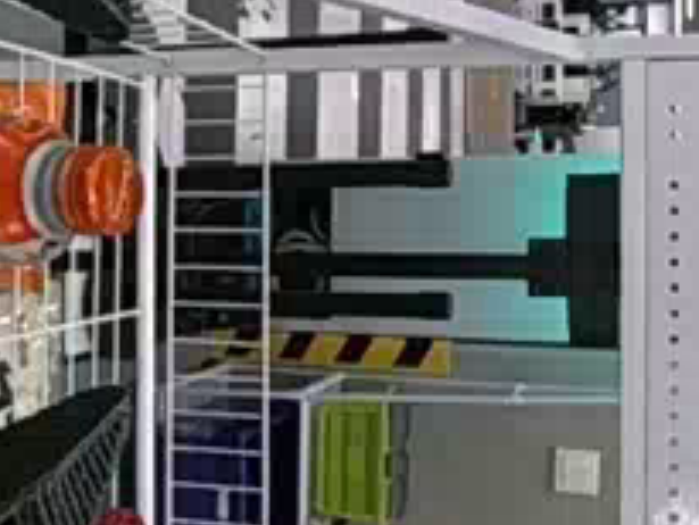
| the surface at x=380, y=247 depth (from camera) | 227.3 cm |
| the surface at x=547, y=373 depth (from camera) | 208.4 cm |
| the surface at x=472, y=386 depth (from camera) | 213.4 cm |
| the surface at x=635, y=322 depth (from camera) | 45.1 cm |
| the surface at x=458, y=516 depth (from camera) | 216.4 cm |
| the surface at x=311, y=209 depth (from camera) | 234.7 cm |
